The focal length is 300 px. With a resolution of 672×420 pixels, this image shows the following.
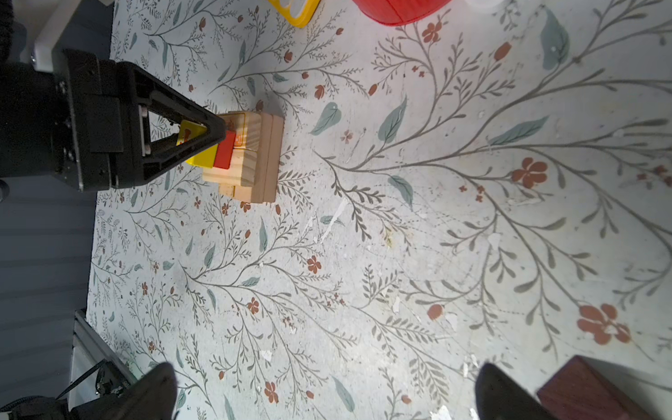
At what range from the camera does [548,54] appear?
16.5 centimetres

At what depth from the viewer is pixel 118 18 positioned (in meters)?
0.55

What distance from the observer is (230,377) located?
0.31 meters

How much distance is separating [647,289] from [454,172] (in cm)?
10.0

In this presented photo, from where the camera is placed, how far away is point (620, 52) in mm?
148

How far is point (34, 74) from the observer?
157 millimetres

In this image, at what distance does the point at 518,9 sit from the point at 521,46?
0.02 meters

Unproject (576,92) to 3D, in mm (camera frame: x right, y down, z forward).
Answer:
(123, -56, 157)

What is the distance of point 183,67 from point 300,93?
0.748 ft

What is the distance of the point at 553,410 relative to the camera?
0.500ft

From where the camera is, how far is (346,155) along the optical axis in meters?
0.24

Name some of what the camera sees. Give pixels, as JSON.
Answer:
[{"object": "yellow lettered cube", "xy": [204, 158]}]

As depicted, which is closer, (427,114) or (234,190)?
(427,114)

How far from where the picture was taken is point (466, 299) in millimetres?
184

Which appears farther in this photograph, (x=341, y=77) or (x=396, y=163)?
(x=341, y=77)

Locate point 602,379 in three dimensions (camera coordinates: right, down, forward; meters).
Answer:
(0.124, 0.074, 0.144)

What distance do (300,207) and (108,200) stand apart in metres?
0.47

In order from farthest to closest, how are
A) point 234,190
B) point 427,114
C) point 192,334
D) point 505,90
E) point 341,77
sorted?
point 192,334 → point 234,190 → point 341,77 → point 427,114 → point 505,90
